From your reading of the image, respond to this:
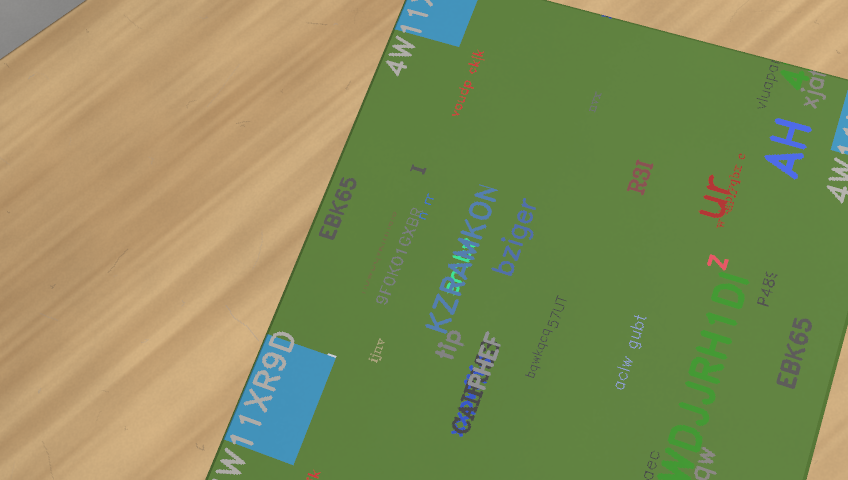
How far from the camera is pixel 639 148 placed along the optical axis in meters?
0.236

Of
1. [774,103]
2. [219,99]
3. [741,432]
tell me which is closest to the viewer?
[741,432]

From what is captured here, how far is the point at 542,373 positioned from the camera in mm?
223

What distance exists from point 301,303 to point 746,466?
0.093 metres

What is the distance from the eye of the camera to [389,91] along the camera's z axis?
0.247 metres

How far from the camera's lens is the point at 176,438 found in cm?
32.7

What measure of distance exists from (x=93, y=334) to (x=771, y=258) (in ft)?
0.675

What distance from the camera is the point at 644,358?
222mm

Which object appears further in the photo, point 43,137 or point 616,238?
point 43,137

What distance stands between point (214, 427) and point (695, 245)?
16.1 centimetres

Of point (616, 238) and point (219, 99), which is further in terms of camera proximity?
point (219, 99)

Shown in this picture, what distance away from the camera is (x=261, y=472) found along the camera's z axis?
0.223 m

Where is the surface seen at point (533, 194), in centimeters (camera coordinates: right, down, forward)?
(2.3, -0.9, 23.5)

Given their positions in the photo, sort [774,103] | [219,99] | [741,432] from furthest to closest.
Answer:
1. [219,99]
2. [774,103]
3. [741,432]

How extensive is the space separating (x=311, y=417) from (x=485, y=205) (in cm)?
5.6

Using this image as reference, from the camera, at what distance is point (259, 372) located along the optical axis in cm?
22.9

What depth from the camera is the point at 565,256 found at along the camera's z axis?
23.0cm

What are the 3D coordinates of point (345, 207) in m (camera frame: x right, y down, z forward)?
(-0.017, -0.007, 0.239)

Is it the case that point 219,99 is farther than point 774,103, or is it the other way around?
point 219,99

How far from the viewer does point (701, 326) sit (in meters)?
0.222

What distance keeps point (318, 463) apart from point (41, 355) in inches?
5.96

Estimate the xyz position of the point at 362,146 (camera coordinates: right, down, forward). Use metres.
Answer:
(-0.013, -0.020, 0.243)

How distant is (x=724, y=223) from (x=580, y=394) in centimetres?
4.6
